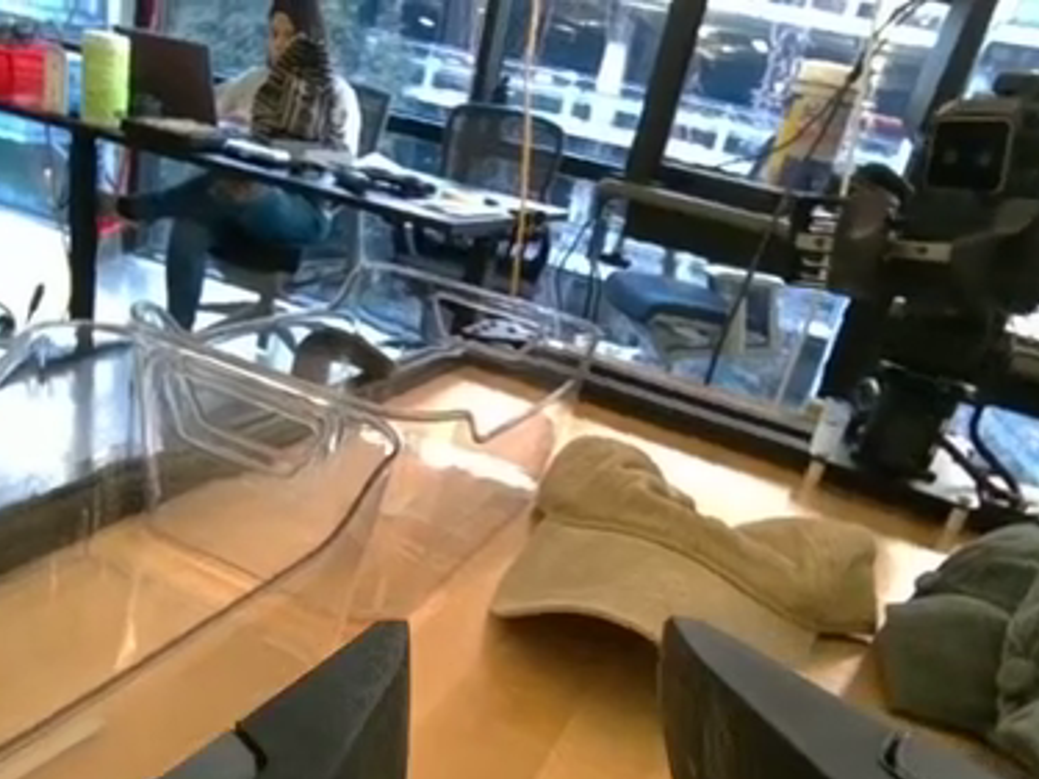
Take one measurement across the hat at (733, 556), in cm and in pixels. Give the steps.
Real size ~ 17.1 cm
Opposite edges: (538, 525), (874, 580)
Size in pixels = sqrt((874 - 538)**2 + (580 - 525)**2) = 340 px
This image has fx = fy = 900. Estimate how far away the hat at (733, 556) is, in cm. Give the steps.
Depth = focal length * real size / size in pixels = 900 * 17.1 / 340 = 45.3 cm
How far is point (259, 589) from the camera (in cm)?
41.4
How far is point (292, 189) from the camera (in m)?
2.066
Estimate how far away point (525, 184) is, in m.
3.249
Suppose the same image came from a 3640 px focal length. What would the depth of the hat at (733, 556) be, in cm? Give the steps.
Depth = focal length * real size / size in pixels = 3640 * 17.1 / 340 = 183.1 cm
